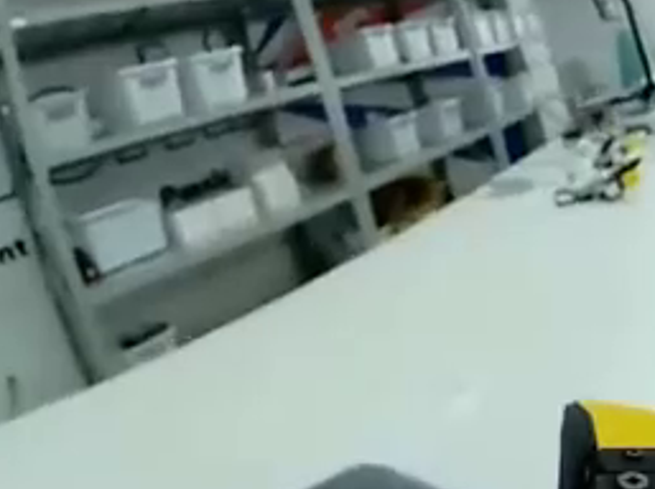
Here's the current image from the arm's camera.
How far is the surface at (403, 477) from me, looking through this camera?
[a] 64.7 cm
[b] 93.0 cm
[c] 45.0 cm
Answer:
[c]
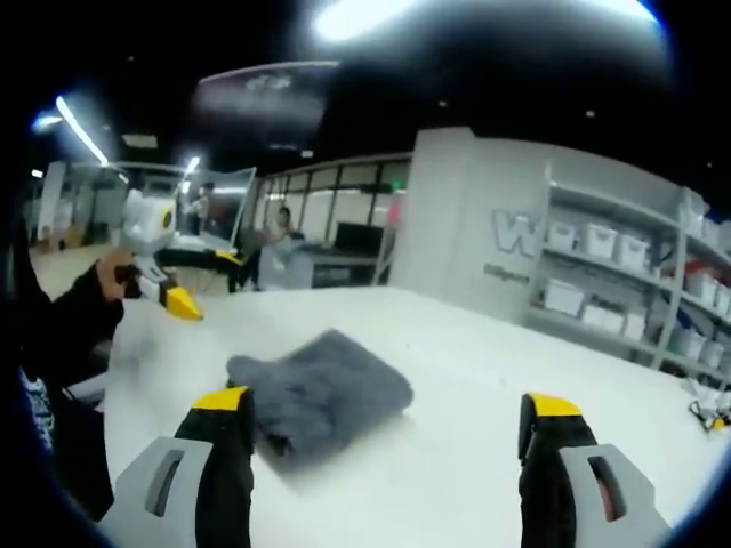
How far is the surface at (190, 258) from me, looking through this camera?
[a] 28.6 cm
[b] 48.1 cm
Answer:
[a]
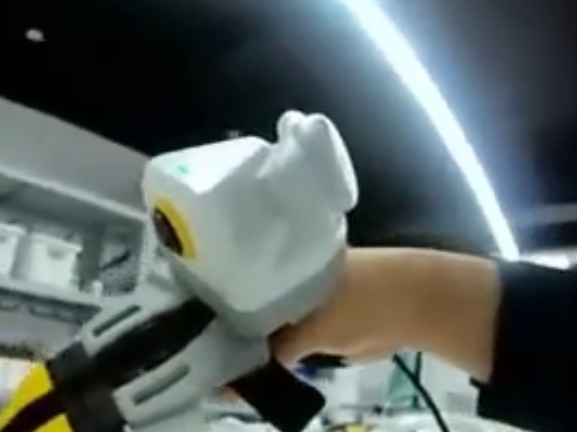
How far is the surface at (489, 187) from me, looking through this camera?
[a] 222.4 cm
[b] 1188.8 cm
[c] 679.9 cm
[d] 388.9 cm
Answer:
[d]
